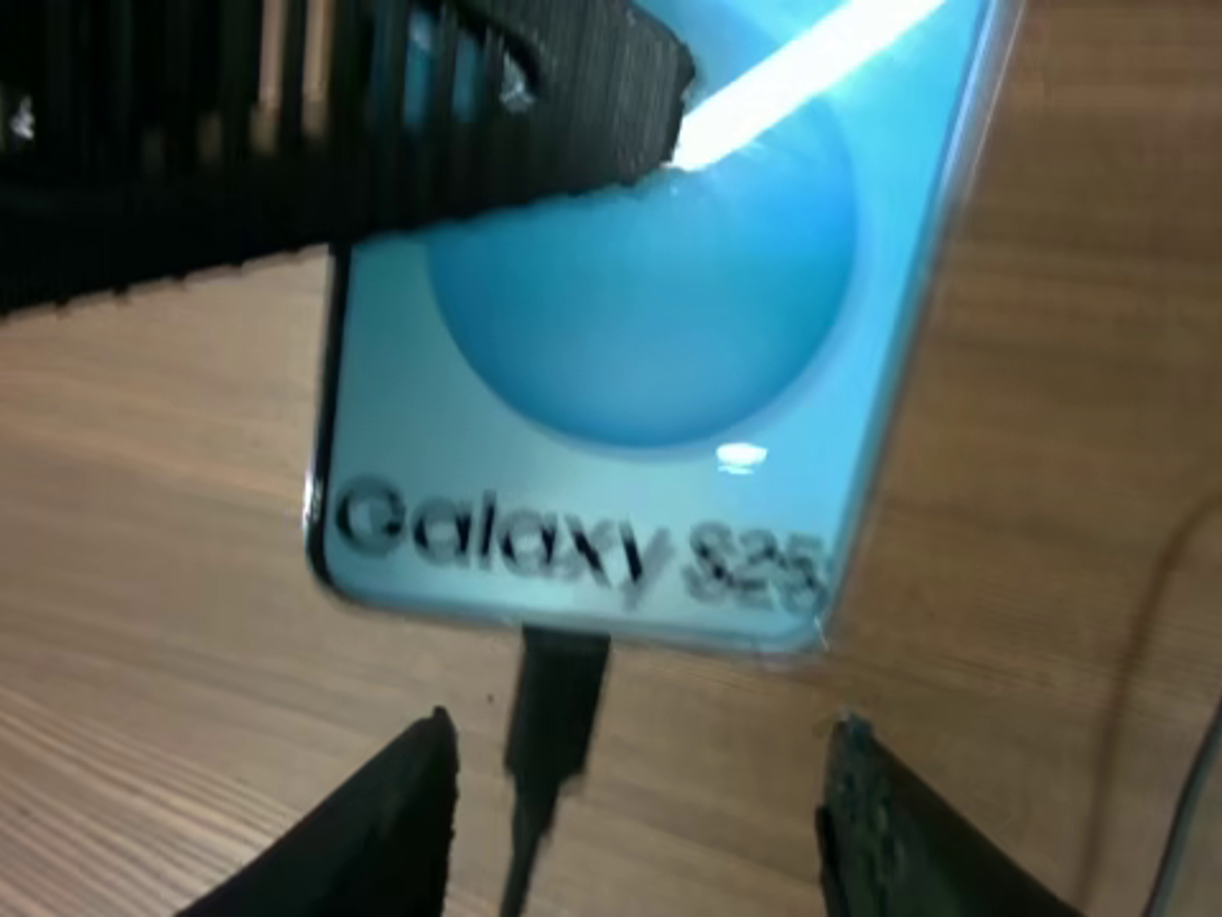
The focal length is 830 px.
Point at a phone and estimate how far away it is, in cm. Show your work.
Location: (617, 352)
Opposite edges: (335, 265), (912, 331)
Apparent span = √((912 − 335)² + (331 − 265)²) = 581 px
Physical span ≈ 7.0 cm
Depth = focal length × physical span ÷ apparent span = 830 × 7.0 ÷ 581 = 10.0 cm
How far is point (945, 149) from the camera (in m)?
0.10
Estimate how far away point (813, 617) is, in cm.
11.1
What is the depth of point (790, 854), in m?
0.28
